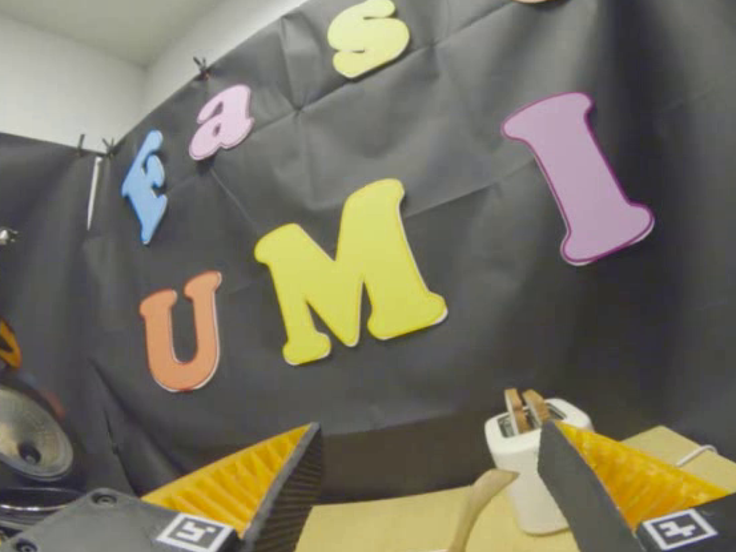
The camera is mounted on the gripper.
Work out whether the point at (204, 250) or the point at (537, 198) is the more distant one. Answer in a sentence.

Of the point at (204, 250) and the point at (537, 198), the one with the larger depth is the point at (204, 250).

Quick one: depth of the point at (676, 456)? Answer in a sentence.

Measured from the camera, the point at (676, 456) is 47 cm away.

Need depth of the point at (479, 350) from the camera. Answer in a sentence.

Along the camera's viewing axis, the point at (479, 350) is 67 cm out.

camera to the point at (435, 208) distance pls
Answer in a sentence.

The point at (435, 208) is at a depth of 74 cm.

Which object lies further away from the lens, the point at (712, 476) or the point at (421, 71)? Answer in a sentence.

Ranking the point at (712, 476) and the point at (421, 71) by depth, the farther comes out as the point at (421, 71).

